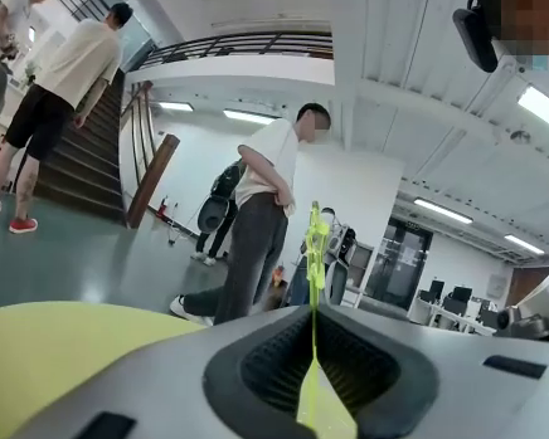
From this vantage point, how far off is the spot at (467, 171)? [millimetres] Its depth is about 1810mm.
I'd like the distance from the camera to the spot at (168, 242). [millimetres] That's 2422mm.
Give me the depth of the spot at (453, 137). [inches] Maybe 60.1in.
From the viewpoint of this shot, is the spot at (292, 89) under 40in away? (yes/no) No
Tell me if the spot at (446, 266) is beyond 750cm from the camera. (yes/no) No
